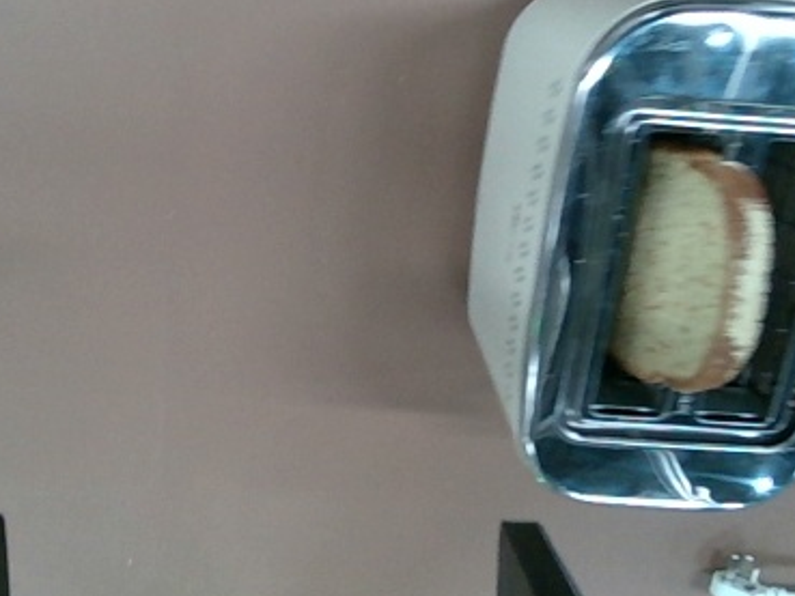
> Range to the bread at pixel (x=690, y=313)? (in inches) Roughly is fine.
14 in
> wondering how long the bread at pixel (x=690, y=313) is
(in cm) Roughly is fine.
10 cm
